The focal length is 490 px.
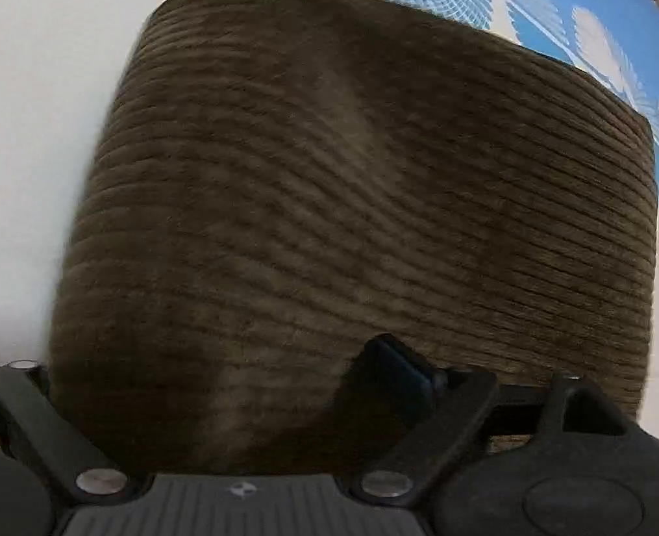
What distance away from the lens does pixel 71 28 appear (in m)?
0.185

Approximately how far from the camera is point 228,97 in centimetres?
13.5

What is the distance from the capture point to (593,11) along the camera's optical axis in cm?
60.4

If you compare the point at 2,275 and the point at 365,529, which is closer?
the point at 365,529

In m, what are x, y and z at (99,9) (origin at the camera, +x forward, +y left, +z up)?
(0.194, 0.110, 0.127)

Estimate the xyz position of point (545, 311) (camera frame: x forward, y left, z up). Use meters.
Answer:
(0.192, -0.092, -0.020)

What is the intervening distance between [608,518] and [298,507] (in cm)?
4.4

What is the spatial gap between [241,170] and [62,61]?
0.126m

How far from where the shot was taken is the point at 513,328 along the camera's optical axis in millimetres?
187

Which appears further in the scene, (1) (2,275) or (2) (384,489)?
(1) (2,275)

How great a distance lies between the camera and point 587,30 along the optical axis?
0.558 metres

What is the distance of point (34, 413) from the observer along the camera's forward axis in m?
0.073

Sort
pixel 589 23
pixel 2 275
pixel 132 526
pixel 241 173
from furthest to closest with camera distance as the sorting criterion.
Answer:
pixel 589 23
pixel 2 275
pixel 241 173
pixel 132 526

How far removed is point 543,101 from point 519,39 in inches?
11.54

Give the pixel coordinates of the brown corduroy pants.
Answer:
(358, 206)

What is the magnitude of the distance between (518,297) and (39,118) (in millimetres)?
214

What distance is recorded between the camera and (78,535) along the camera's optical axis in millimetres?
47

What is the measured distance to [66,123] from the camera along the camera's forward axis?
0.179m
